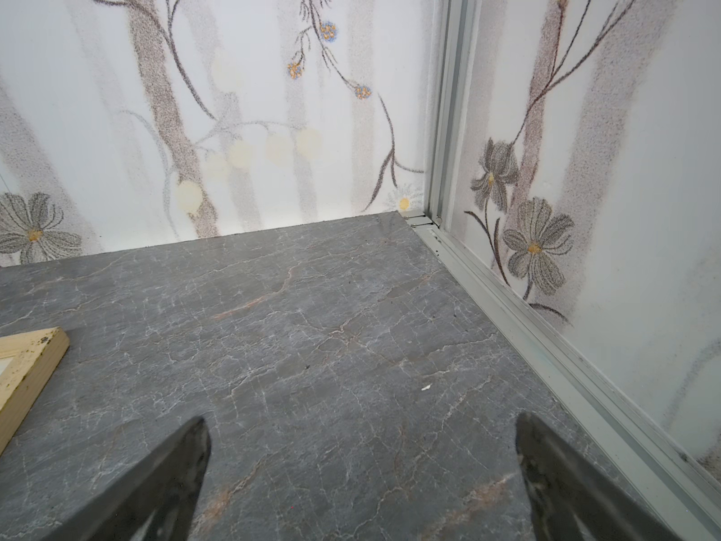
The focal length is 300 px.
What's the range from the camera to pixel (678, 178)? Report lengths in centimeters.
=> Roughly 22.0 centimeters.
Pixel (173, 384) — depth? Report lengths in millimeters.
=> Roughly 258 millimeters.
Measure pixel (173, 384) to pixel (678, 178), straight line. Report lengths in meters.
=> Roughly 0.418 meters.
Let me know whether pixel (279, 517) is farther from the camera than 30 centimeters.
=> Nope.
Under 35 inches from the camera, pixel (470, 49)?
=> Yep.
